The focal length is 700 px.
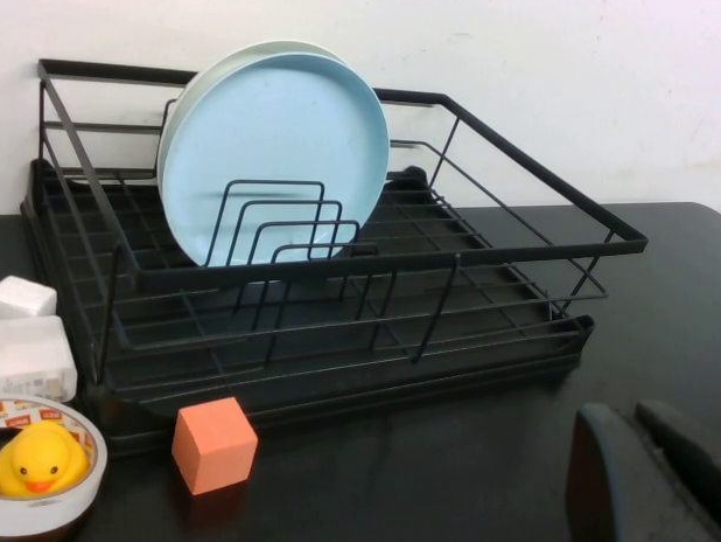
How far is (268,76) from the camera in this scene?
535mm

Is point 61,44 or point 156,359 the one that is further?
point 61,44

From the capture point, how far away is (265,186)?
58.6 cm

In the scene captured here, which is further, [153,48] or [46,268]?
[153,48]

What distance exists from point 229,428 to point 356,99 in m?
0.290

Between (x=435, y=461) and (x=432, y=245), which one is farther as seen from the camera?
(x=432, y=245)

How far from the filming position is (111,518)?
390 millimetres

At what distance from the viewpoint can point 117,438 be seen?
1.388 ft

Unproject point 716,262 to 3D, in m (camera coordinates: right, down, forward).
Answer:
(0.472, -0.012, 0.948)

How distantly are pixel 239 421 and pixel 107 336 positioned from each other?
0.305ft

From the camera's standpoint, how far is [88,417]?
0.438 m

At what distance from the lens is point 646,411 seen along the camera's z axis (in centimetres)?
10.7

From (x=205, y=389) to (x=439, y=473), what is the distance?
168mm

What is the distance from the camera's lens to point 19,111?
0.582 metres

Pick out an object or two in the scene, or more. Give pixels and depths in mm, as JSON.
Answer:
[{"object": "blue plate", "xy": [274, 161], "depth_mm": 580}, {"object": "rack", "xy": [497, 250], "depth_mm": 477}]

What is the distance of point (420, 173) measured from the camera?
828 mm

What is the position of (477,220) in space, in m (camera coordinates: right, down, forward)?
(0.143, -0.062, 0.860)

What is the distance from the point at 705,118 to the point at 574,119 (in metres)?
0.262
